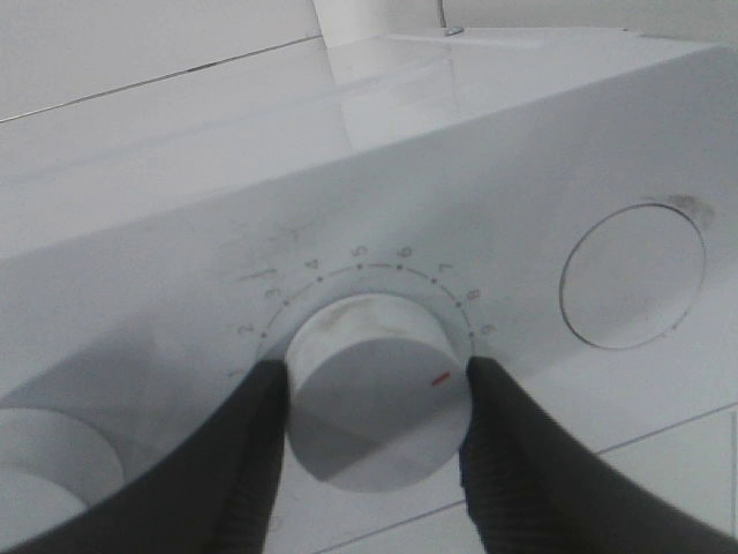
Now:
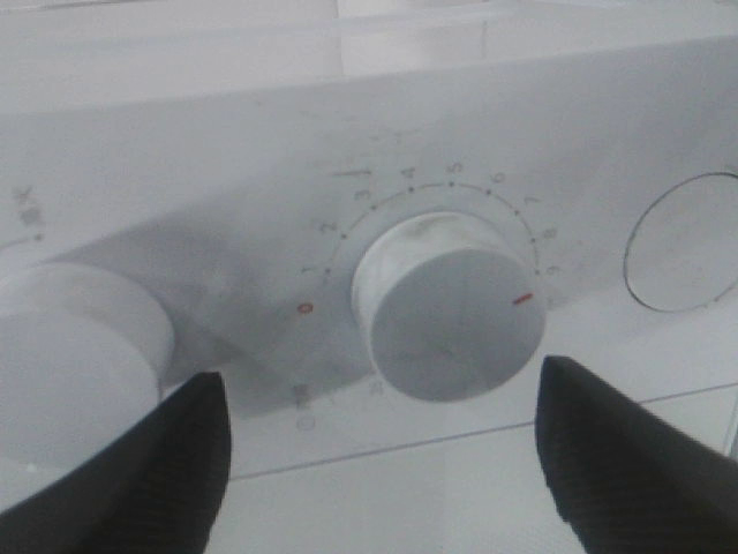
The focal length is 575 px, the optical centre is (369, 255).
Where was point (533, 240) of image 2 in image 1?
[458, 304]
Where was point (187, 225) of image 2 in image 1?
[107, 353]
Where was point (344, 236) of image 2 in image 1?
[263, 334]
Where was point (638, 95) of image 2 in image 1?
[526, 148]
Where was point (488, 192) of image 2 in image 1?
[399, 267]
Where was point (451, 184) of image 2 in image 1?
[359, 266]
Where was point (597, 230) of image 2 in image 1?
[523, 283]
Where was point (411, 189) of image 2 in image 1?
[320, 279]
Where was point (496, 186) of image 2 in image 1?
[405, 260]
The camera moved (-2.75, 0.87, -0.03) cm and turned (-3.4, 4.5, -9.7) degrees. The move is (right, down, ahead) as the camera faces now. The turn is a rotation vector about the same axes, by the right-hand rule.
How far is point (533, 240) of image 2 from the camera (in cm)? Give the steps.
Same point in image 1: (458, 304)
Lens distortion: small
Without the rotation = (458, 304) rotated by (3.4, -4.5, 9.7) degrees = (406, 280)
Disparity in x = 406 - 533 = -127 px
Pixels from centre = 406 - 369 = 37 px
Depth = (focal length * move right - pixels from centre * move ahead) / disparity = (575 * (-2.75) - 37 * (-0.03)) / (-127) = (-1581.25 - (-1.11)) / (-127) = -1580.14 / (-127) = 12.4 cm
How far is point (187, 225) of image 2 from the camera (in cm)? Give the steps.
Same point in image 1: (107, 353)
Lens distortion: small
Without the rotation = (107, 353) rotated by (3.4, -4.5, 9.7) degrees = (42, 271)
Disparity in x = 42 - 187 = -145 px
Pixels from centre = 42 - 369 = -327 px
Depth = (focal length * move right - pixels from centre * move ahead) / disparity = (575 * (-2.75) - (-327) * (-0.03)) / (-145) = (-1581.25 - 9.81) / (-145) = -1591.06 / (-145) = 11.0 cm
